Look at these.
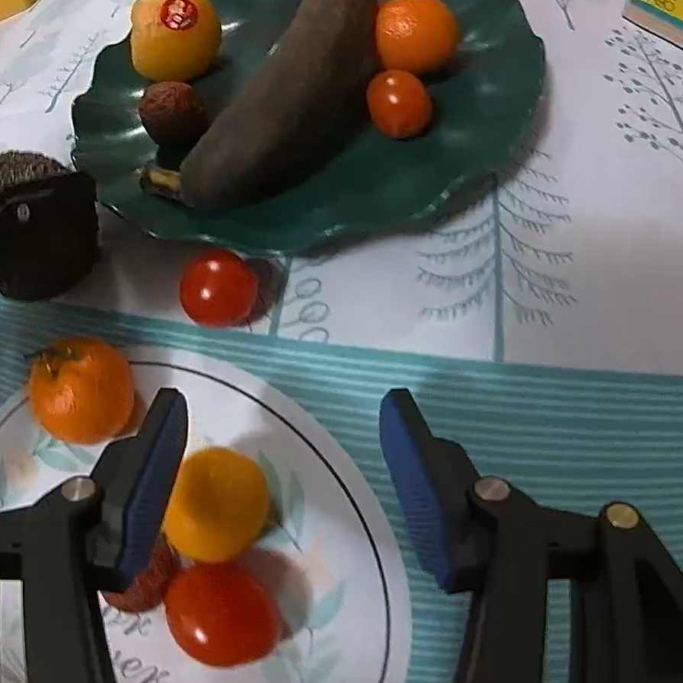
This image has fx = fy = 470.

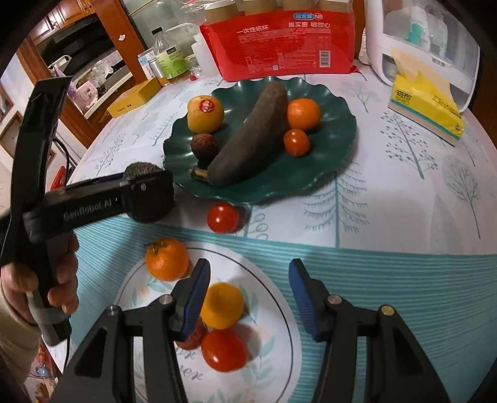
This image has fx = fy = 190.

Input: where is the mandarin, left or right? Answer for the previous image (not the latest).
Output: Left.
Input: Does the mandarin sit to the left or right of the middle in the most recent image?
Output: Left.
